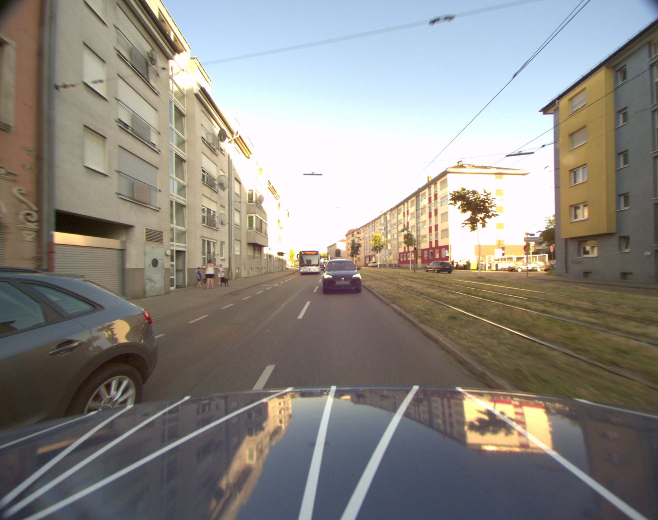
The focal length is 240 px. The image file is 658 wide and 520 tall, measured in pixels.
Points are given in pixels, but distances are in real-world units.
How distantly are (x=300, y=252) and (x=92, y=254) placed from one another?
2094 cm

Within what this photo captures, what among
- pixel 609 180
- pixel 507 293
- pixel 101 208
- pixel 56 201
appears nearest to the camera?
pixel 56 201

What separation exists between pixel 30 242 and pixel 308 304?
794 centimetres

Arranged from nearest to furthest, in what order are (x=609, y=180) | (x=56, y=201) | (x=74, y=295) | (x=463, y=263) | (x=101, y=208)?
(x=74, y=295)
(x=56, y=201)
(x=101, y=208)
(x=609, y=180)
(x=463, y=263)

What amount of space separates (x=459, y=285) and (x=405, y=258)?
4886cm

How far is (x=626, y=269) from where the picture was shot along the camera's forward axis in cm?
1536

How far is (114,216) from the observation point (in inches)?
363

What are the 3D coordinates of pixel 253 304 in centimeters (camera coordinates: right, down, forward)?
(-305, 182, 988)

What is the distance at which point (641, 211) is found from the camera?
14.6m

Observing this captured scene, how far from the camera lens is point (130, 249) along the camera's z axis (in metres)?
10.1

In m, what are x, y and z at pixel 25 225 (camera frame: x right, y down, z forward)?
(-7.84, -0.88, 6.49)

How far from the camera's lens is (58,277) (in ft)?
25.1

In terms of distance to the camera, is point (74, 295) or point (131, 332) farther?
point (131, 332)

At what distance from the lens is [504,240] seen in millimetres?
39184

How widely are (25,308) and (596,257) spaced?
27.0 meters

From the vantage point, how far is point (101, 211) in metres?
8.70

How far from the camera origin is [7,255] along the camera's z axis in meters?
6.23

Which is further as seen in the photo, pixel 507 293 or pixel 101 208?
pixel 507 293

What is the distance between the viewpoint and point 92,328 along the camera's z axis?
7.10 feet

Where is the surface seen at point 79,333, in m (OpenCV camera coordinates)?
(-2.02, 0.60, 2.01)

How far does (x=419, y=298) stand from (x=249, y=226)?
1994cm

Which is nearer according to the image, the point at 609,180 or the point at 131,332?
the point at 131,332

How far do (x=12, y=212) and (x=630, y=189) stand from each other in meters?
28.8
